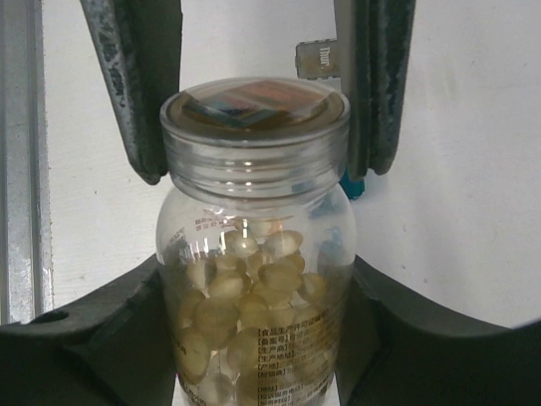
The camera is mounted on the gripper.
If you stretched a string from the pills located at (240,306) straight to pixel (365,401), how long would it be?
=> I get 3.9 cm.
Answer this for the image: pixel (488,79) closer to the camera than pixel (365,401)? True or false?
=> False
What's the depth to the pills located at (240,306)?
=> It's about 8.4 cm away.
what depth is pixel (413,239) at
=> About 26.8 cm from the camera.
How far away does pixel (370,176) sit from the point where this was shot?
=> Roughly 27.8 cm.
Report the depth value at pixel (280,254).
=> That's 8.1 cm.
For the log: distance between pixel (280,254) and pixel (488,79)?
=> About 27.0 cm.
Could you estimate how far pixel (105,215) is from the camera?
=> About 29.5 cm from the camera.
